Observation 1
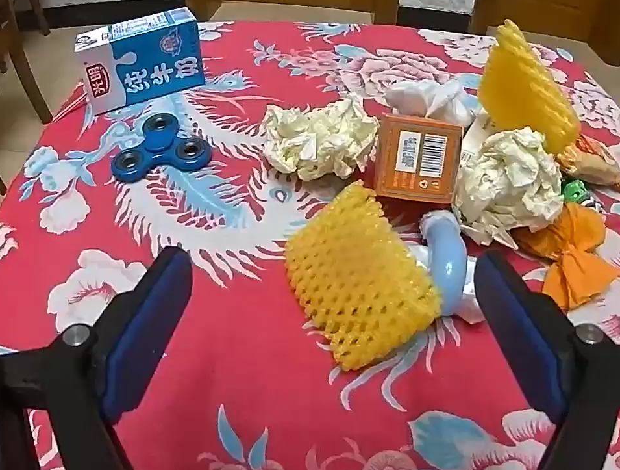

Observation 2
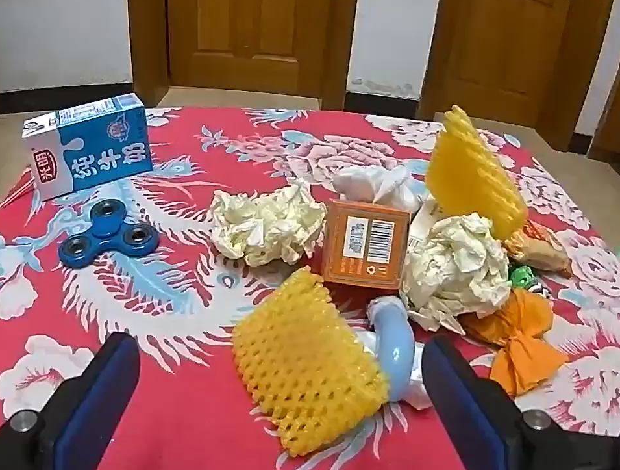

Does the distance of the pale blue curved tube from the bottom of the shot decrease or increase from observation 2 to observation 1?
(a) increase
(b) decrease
(a) increase
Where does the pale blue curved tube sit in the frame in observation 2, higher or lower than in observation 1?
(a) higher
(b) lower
(b) lower
